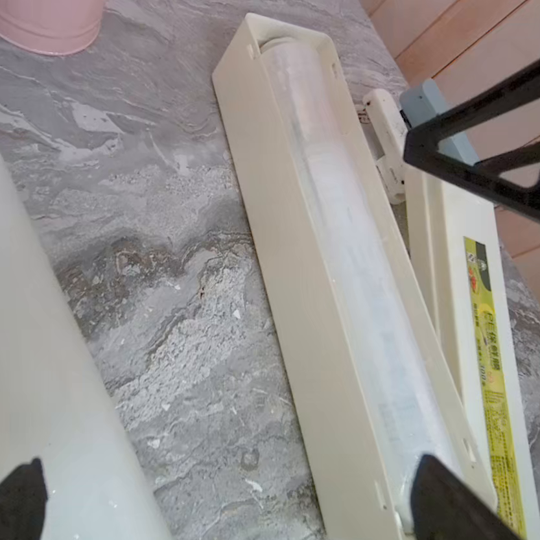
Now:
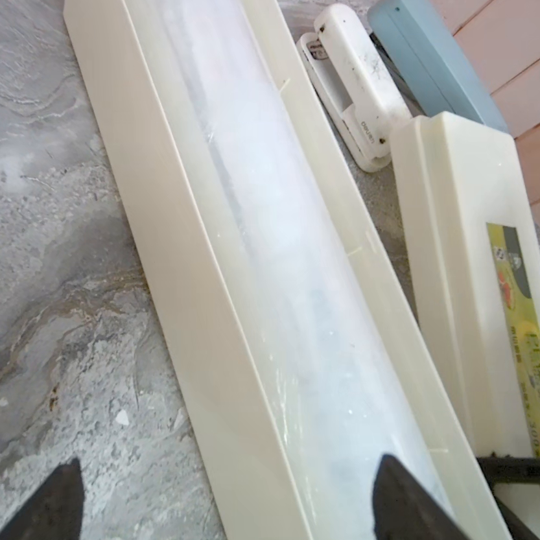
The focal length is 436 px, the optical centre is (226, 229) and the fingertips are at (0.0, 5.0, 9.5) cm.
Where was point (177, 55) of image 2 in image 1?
[292, 110]
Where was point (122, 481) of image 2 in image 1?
[236, 347]
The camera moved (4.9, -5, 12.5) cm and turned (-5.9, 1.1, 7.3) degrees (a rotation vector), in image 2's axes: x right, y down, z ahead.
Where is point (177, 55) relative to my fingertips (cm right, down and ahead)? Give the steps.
Same point in image 1: (292, 110)
Lens distortion: small
Corrected for the turn = (292, 110) rotated by (5.9, -1.1, -7.3) degrees = (267, 53)
Parallax in x = 267 - 177 = 90 px
Pixels from centre = 267 - 226 = 41 px
Depth = (focal length · move right - pixels from centre · move ahead) / parallax = (436 · 4.9 - 41 · 12.5) / 90 = (2136.4 - 512.5) / 90 = 1623.9 / 90 = 18.0 cm
Right of the camera ≈ -2.0 cm
Down from the camera ≈ -6.8 cm
Offset = (right, down, depth) - fingertips = (-2.0, -6.8, 18.0) - (0.0, 5.0, 9.5) = (-2.0, -11.8, 8.5) cm
Between the fingers? no
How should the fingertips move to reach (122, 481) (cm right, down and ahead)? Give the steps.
Same point in image 1: (236, 347)
Lens distortion: small
Corrected for the turn = (236, 347) rotated by (5.9, -1.1, -7.3) degrees = (239, 298)
Parallax in y = 298 - 481 = -183 px
Pixels from centre = 298 - 229 = 69 px
Depth = (focal length · move down - pixels from centre · move ahead) / parallax = (436 · (-5) - 69 · 12.5) / (-183) = (-2180 - 862.5) / (-183) = -3042.5 / (-183) = 16.6 cm
Right of the camera ≈ -3.9 cm
Down from the camera ≈ 9.0 cm
Offset = (right, down, depth) - fingertips = (-3.9, 9.0, 16.6) - (0.0, 5.0, 9.5) = (-3.9, 4.0, 7.1) cm
Between the fingers? no
